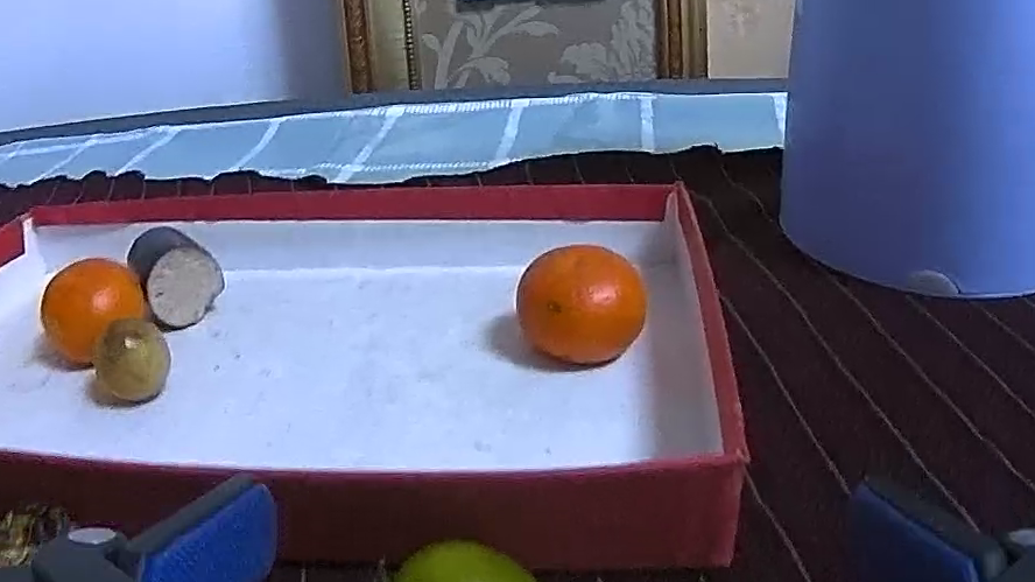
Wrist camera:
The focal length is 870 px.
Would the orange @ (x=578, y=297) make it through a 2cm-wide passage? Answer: no
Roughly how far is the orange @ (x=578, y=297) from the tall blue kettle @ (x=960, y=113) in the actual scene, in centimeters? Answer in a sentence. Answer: A string stretched from the orange @ (x=578, y=297) to the tall blue kettle @ (x=960, y=113) would measure 16.5cm.
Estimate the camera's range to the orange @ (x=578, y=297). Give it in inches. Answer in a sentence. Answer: Seen from the camera, the orange @ (x=578, y=297) lies at a depth of 10.9in.
